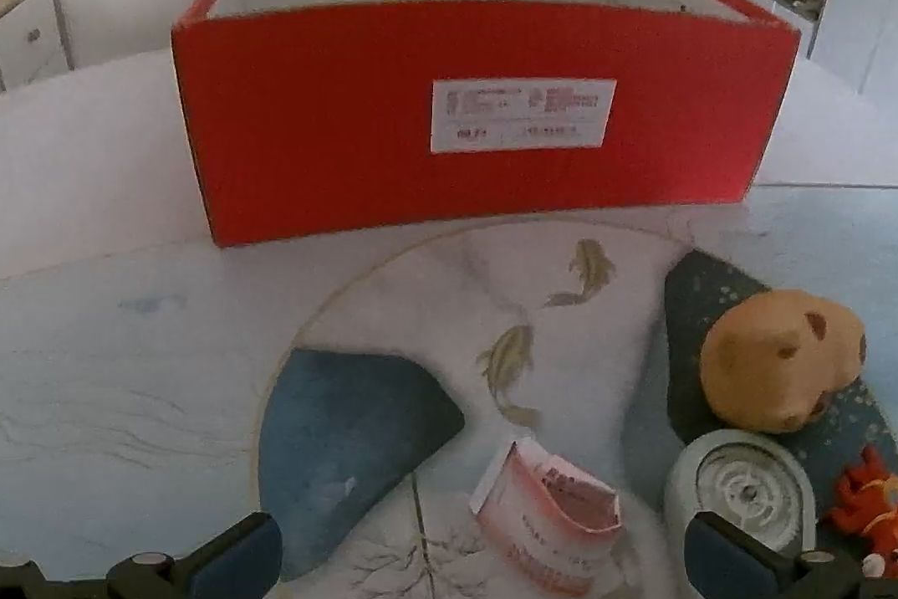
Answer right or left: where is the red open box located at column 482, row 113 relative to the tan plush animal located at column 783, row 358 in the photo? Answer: left
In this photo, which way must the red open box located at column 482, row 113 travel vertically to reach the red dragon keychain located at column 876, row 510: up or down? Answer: down
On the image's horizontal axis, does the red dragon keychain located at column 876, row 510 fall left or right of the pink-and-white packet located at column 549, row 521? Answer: right
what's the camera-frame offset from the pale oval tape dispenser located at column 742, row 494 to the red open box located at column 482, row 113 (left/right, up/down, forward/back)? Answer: 7.7 centimeters left, then 13.5 centimeters up, then 5.7 centimeters forward
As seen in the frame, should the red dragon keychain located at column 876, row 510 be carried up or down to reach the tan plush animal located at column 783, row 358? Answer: up
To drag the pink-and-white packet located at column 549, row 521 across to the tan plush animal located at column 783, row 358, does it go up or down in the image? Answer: up
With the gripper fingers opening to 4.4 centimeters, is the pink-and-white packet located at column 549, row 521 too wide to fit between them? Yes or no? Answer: no
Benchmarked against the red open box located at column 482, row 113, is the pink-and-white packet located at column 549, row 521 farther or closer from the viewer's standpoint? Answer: closer
